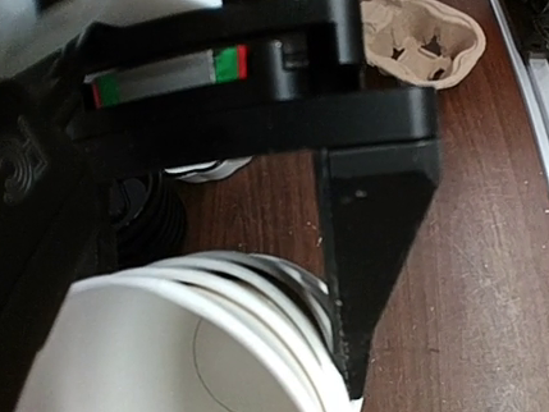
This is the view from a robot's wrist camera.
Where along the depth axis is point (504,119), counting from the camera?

352 millimetres.

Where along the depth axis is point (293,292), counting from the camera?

105 millimetres.

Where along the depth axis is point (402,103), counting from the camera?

66 millimetres.

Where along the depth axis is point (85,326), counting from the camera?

114 millimetres.

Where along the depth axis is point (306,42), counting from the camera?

70 millimetres.

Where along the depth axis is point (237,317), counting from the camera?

82 millimetres.

